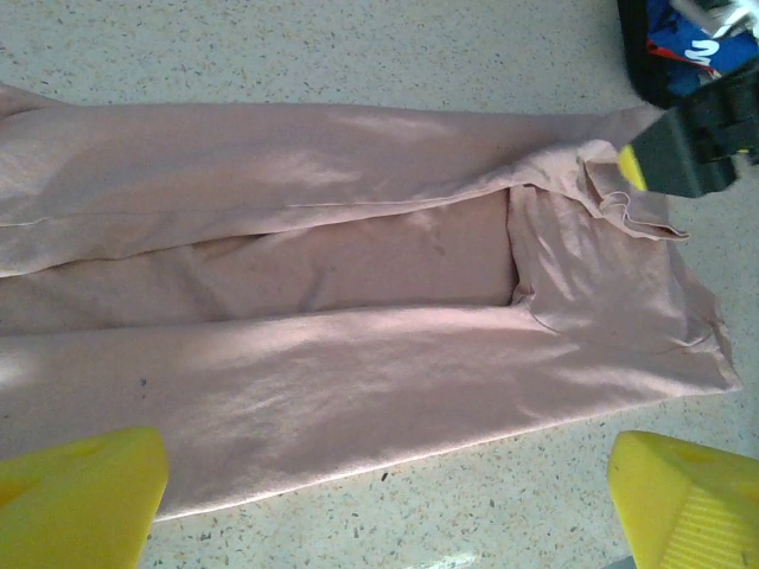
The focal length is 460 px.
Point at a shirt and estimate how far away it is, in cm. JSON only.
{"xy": [356, 356], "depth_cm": 30.3}
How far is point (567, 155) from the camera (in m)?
0.391
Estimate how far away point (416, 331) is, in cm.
32.4
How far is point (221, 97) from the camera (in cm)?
31.7
